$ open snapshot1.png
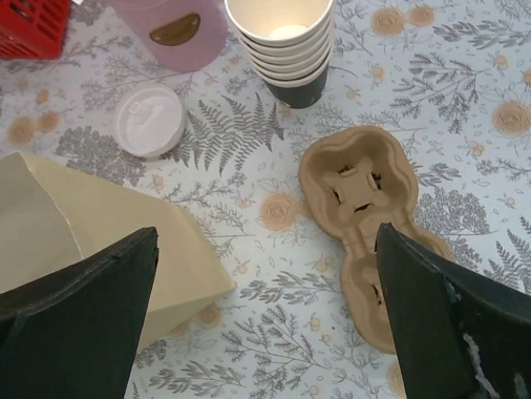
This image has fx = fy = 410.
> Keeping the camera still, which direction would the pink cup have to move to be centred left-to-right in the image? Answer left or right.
right
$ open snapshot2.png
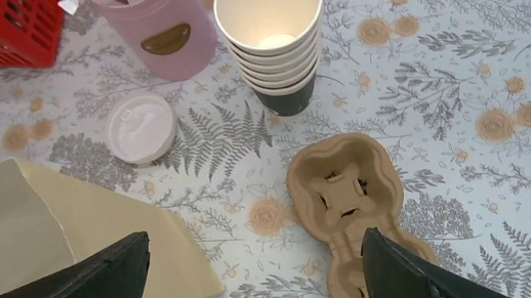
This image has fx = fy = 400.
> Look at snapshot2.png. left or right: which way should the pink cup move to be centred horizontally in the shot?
right
